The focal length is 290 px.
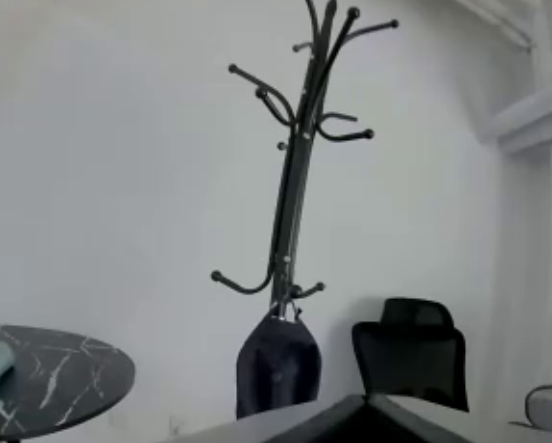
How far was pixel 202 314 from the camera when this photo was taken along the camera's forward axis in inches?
44.72

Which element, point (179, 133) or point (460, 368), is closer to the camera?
point (460, 368)

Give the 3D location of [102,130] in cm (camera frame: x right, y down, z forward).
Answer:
(-73.8, -38.5, 120.4)

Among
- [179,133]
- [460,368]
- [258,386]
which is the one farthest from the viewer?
[179,133]

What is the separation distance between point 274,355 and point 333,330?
812 millimetres

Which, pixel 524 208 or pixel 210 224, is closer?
pixel 210 224

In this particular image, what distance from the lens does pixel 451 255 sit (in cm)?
126.8

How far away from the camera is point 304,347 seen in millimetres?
429

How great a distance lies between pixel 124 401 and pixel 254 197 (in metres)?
0.993

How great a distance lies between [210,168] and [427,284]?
1.109 m

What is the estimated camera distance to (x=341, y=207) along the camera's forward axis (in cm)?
124.6

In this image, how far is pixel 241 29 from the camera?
134.4 cm

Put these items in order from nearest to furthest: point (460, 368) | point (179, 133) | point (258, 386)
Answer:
point (258, 386)
point (460, 368)
point (179, 133)

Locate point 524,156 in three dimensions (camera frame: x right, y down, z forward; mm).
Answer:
(1544, -471, 1409)

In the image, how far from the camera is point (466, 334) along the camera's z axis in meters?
1.207

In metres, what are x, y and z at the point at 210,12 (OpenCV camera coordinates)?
(-0.371, -1.027, 1.346)

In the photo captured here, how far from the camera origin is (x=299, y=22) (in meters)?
1.381

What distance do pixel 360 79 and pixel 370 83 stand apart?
2.08 inches

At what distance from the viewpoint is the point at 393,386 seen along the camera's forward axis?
957mm

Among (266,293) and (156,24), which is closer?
(266,293)

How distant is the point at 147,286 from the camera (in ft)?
3.725

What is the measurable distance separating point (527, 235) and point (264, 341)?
1.736 meters

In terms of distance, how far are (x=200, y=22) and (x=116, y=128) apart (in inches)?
25.24
